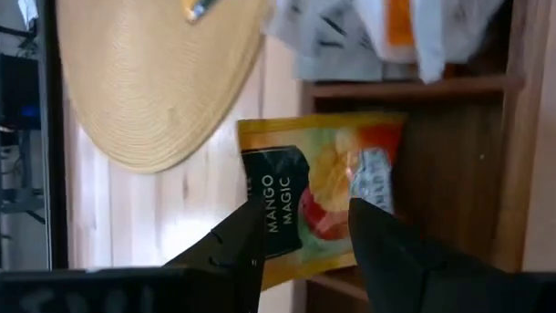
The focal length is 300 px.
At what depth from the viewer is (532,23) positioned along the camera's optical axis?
0.08m

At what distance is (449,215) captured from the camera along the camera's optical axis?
133mm

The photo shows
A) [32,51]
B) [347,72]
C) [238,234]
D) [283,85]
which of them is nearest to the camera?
[238,234]

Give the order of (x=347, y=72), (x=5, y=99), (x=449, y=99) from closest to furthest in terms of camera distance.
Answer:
(x=347, y=72), (x=449, y=99), (x=5, y=99)

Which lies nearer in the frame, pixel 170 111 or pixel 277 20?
pixel 277 20

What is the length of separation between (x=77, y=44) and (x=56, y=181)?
19.0cm

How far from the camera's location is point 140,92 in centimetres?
29.2

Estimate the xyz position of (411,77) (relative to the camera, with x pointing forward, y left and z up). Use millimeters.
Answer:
(101, -46, 27)

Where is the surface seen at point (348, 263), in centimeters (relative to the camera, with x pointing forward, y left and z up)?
(12.4, -3.0, -4.5)

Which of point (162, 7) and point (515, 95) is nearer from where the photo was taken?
point (515, 95)

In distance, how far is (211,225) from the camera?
23.9 cm

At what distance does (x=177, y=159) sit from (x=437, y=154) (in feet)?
0.67

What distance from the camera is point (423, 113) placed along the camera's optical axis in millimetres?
138

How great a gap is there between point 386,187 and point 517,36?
0.223 ft

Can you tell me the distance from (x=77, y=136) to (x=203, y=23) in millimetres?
271

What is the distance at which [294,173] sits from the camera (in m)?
0.11

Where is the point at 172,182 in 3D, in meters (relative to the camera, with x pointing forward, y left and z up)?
(0.268, 0.095, -0.024)

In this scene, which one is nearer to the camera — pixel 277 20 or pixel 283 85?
pixel 277 20

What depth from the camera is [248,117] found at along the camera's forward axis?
0.691 ft

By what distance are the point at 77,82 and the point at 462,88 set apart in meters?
0.43

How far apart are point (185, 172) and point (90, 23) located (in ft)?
0.79

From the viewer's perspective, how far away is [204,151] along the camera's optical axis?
240 millimetres

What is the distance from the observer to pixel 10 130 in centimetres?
214.4
